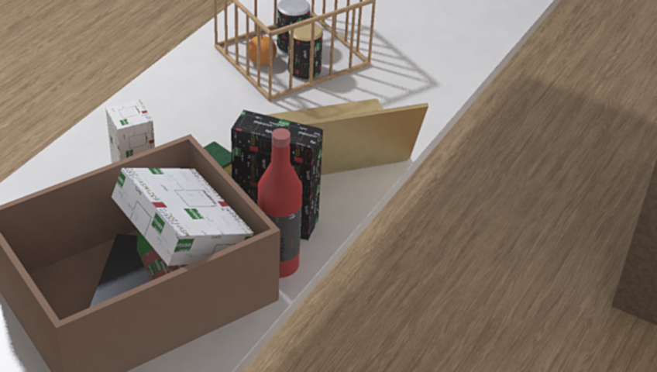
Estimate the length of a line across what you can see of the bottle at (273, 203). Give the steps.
Physical span: about 7.3 cm
Edges: (258, 203), (300, 203)
Apparent span = 300 - 258 = 42 px
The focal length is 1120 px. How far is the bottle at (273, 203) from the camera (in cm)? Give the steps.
Distance = focal length * physical span / apparent span = 1120 * 7.3 / 42 = 194.7 cm
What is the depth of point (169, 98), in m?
2.40
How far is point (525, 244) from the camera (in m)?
3.17
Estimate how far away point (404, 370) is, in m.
2.81
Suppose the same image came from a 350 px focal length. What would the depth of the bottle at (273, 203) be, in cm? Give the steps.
Distance = focal length * physical span / apparent span = 350 * 7.3 / 42 = 60.8 cm
